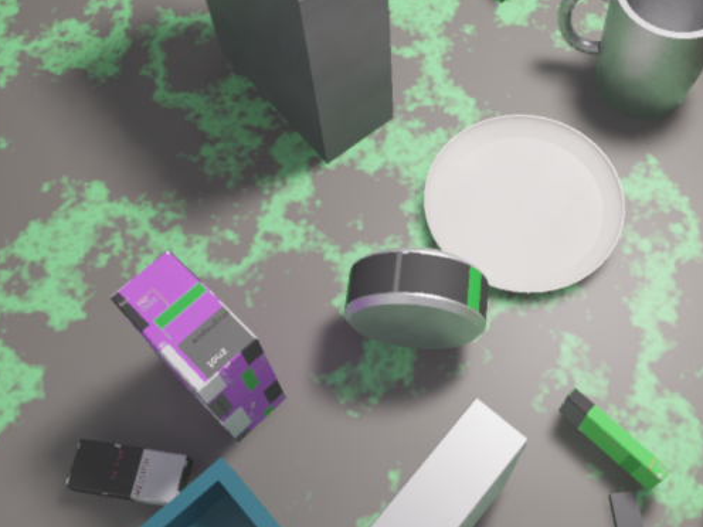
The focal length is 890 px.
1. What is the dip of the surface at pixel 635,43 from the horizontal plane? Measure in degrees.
89°
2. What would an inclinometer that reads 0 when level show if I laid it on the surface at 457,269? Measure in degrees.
32°
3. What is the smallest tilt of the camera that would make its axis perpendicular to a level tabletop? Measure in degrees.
24°
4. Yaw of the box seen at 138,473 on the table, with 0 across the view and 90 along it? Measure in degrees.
11°
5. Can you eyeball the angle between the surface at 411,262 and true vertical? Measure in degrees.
85°
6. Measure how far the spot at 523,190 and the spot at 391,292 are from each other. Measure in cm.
16 centimetres
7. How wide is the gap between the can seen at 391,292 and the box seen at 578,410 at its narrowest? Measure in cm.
6 centimetres
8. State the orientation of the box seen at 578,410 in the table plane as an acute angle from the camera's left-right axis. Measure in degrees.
45°
